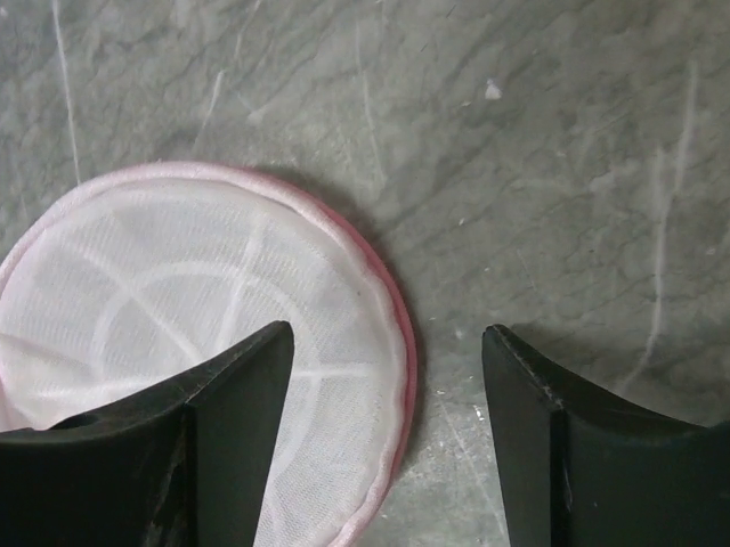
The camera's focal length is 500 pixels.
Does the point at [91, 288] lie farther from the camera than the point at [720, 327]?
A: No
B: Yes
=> B
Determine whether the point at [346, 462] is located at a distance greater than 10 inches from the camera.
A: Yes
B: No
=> B
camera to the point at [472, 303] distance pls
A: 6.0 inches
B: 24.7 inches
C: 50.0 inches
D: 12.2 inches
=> A
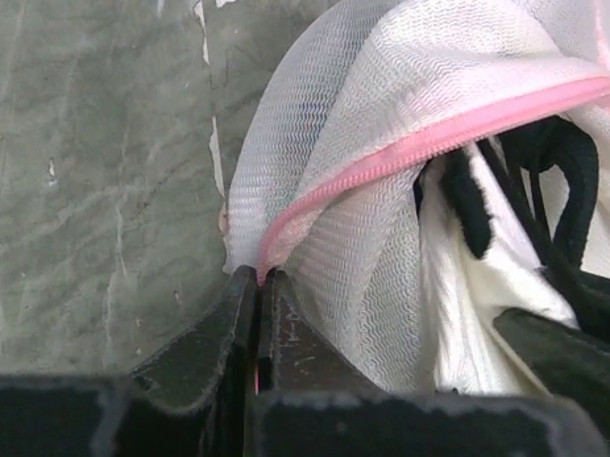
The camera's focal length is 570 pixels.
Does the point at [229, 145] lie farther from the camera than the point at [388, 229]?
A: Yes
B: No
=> A
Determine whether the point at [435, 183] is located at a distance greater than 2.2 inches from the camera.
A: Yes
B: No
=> A
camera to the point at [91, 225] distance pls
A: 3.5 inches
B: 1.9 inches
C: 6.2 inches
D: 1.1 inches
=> C
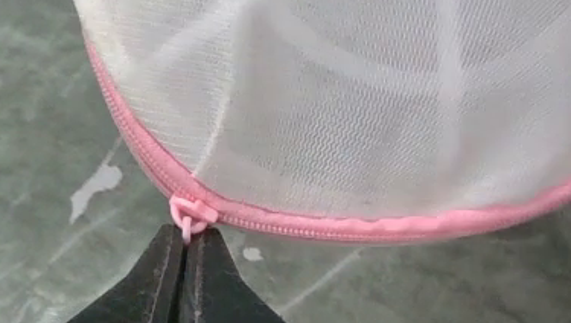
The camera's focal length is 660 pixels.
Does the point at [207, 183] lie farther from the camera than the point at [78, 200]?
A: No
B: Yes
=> A
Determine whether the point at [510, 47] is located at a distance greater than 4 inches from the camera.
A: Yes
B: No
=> A
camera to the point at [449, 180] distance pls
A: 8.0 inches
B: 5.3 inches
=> B
